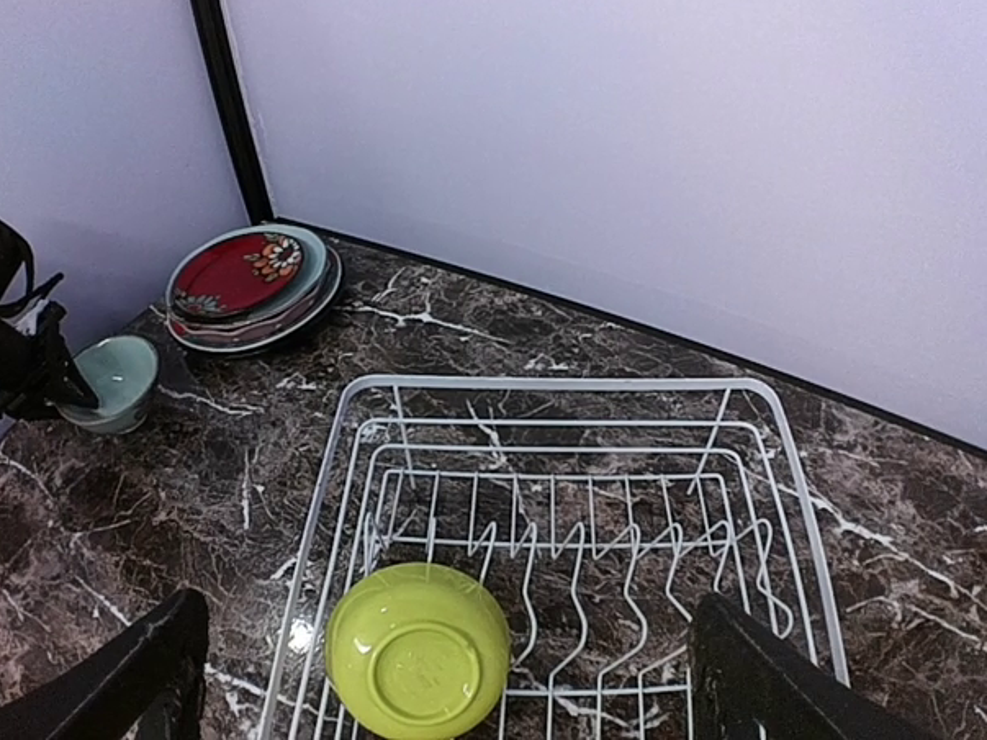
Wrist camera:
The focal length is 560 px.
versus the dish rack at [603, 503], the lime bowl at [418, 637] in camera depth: closer
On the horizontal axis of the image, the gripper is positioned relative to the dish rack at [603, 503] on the left.
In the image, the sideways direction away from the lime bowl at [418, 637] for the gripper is right.
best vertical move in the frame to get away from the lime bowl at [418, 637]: up
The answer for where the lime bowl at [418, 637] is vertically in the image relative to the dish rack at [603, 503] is down.
